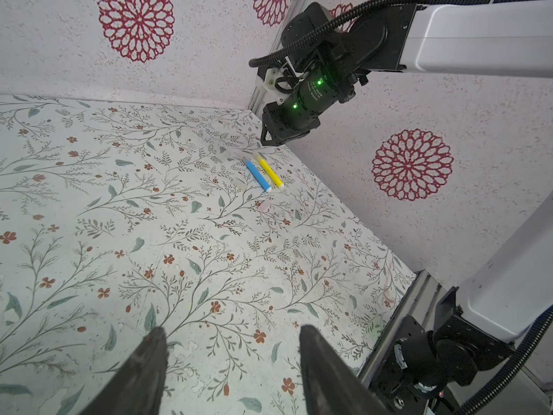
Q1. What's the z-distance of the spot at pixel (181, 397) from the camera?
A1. About 24.1 cm

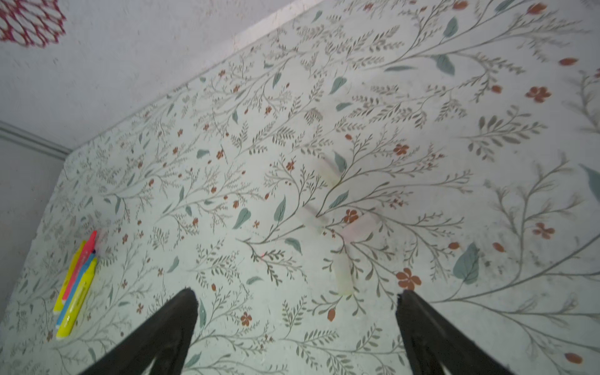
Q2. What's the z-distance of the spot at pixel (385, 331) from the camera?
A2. About 18.6 cm

